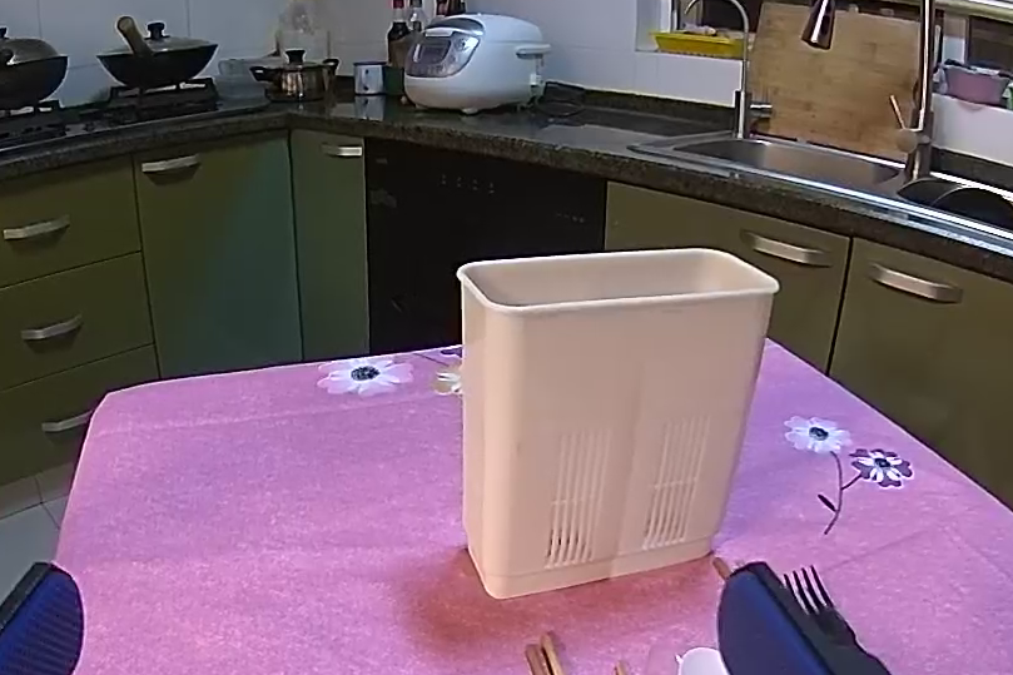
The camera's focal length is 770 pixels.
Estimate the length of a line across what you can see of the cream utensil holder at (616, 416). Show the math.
Real size: about 16.8 cm
Edges: (617, 251), (621, 577)
Size in the image = sqrt((621 - 617)^2 + (577 - 251)^2) = 326 px
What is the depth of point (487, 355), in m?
0.321
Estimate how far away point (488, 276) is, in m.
0.357
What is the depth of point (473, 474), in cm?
36.7
